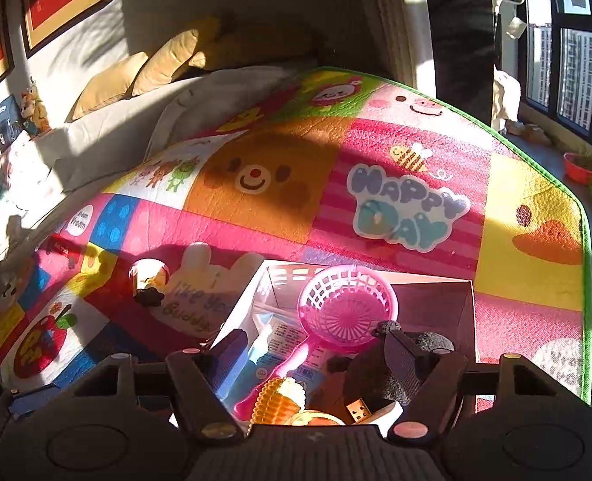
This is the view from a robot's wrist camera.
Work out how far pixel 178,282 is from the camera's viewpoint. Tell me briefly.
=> 41.2 centimeters or so.
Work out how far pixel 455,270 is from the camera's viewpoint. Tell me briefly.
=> 32.4 centimeters or so.
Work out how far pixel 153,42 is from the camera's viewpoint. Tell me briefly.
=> 109.9 centimeters or so.
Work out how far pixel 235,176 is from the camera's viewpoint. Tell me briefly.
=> 43.6 centimeters or so.
